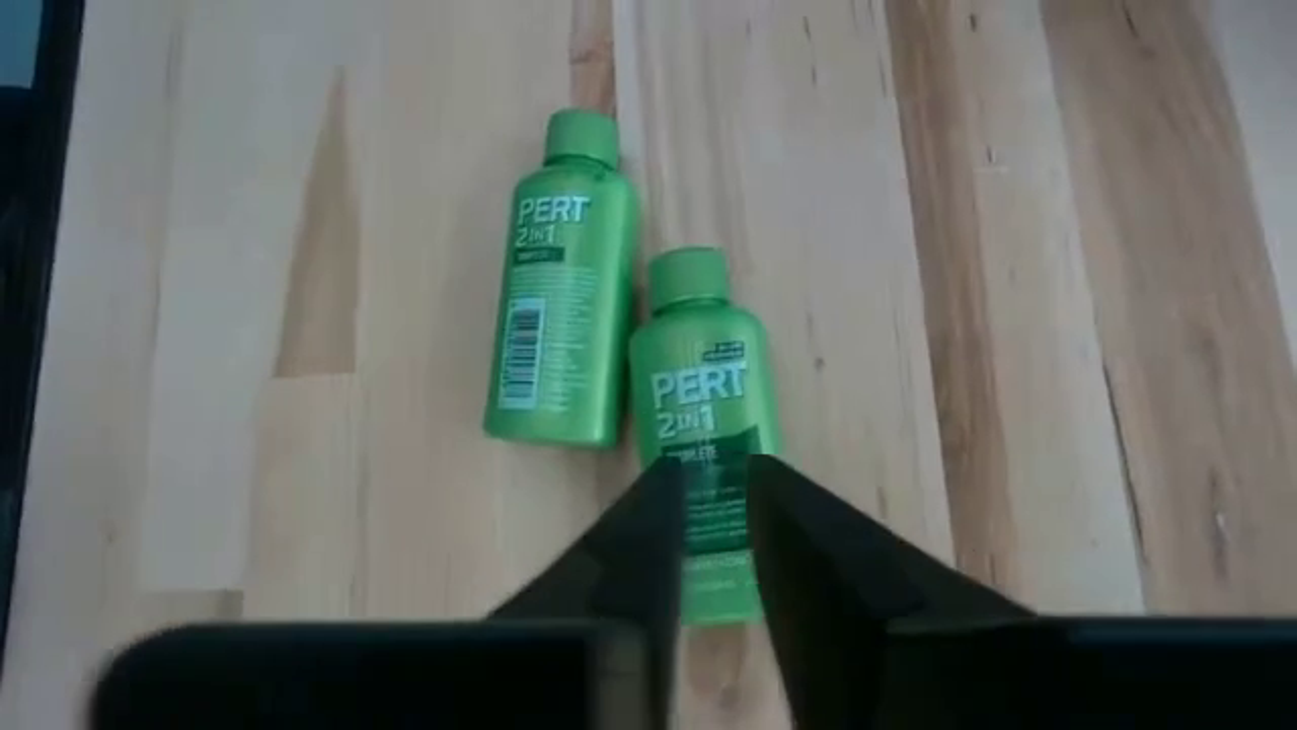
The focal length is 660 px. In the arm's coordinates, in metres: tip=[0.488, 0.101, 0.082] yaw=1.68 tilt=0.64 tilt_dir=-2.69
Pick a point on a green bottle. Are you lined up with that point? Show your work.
Green bottle: at (570, 256)
Going straight down, the gripper lands at: (771, 495)
Offset right in the image ~ -0.049 m
Offset up in the image ~ 0.063 m
Image right, in the arm's axes = (cos(yaw), sin(yaw)) = (cos(1.68), sin(1.68)) = (-0.109, 0.994)
Image up, in the arm's axes = (-sin(yaw), cos(yaw)) = (-0.994, -0.109)
Move = offset right * image right + offset up * image up = -0.049 * (-0.109, 0.994) + 0.063 * (-0.994, -0.109) = (-0.057, -0.056) m
New position = tip + move = (0.488, 0.101) + (-0.057, -0.056) = (0.431, 0.045) m
Length of the move = sqrt((-0.057)**2 + (-0.056)**2) = 0.080 m
Lined up (within 0.02 m)? 0.080 >= 0.02, so no
